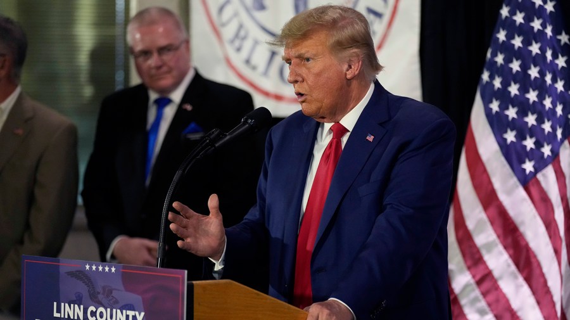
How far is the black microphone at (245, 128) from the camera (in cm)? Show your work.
Edges: (215, 146), (270, 111)
Physical span parallel to the image plane ≈ 13.7 cm
Span in the image = √((270 − 215)² + (146 − 111)²) = 65 px
Focal length ≈ 3170 px
Depth = focal length × physical span ÷ span in the image = 3170 × 13.7 ÷ 65 = 668.1 cm
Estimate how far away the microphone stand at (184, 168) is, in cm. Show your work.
Edges: (220, 130), (156, 266)
Physical span parallel to the image plane ≈ 31.0 cm
Span in the image = √((220 − 156)² + (266 − 130)²) = 150 px
Depth = focal length × physical span ÷ span in the image = 3170 × 31.0 ÷ 150 = 655.1 cm
